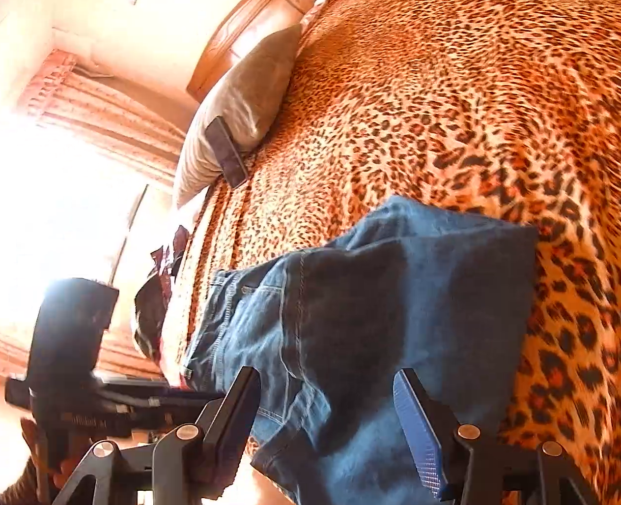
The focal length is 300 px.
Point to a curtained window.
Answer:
(85,114)

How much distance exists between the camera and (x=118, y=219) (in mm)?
2704

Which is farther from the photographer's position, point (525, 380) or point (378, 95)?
point (378, 95)

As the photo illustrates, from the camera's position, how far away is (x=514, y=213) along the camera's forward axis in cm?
16.5

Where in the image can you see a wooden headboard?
(247, 20)

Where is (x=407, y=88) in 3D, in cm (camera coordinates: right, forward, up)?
(11.2, 31.1, 20.0)

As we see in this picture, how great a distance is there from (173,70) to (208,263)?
279.2 cm

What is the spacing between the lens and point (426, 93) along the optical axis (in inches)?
11.14

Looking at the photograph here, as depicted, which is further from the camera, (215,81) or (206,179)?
(215,81)

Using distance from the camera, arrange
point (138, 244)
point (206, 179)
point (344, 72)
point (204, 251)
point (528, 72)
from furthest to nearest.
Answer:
point (138, 244), point (206, 179), point (204, 251), point (344, 72), point (528, 72)

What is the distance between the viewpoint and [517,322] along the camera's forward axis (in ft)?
0.422

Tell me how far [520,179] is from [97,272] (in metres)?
3.391

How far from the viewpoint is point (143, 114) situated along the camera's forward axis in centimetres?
254.4

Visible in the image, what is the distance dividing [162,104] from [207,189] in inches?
105.14

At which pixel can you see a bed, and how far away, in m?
(464,104), 0.239 m

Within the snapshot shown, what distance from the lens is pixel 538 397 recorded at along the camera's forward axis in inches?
4.20

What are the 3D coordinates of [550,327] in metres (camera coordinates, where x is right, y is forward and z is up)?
(0.127, 0.118, -0.035)

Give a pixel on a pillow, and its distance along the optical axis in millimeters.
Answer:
(238, 104), 604 millimeters

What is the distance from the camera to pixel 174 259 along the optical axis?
115.7 centimetres

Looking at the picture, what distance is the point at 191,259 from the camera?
2.405 ft

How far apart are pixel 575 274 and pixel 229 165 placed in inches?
27.57
